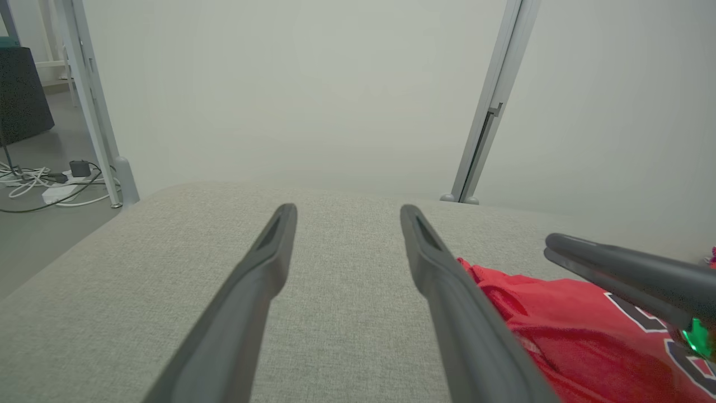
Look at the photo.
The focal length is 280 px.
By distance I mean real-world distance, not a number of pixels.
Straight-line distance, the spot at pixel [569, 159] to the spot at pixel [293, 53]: seventy-six centimetres.
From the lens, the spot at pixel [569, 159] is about seventy-two centimetres away.
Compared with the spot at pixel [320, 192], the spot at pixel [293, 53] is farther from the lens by eighteen centimetres.
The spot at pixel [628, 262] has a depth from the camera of thirteen centimetres.
